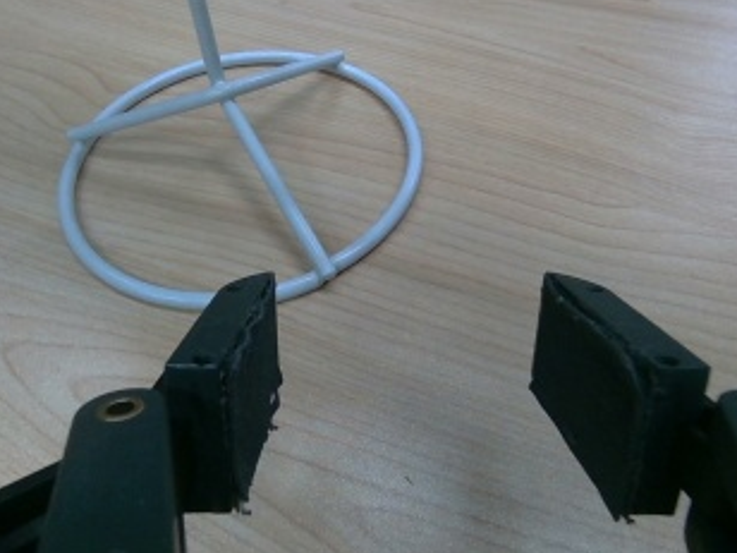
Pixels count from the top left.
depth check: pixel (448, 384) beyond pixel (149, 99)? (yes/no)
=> No
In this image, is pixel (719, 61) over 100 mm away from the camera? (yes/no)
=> Yes
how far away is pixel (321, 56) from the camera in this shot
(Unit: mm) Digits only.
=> 220
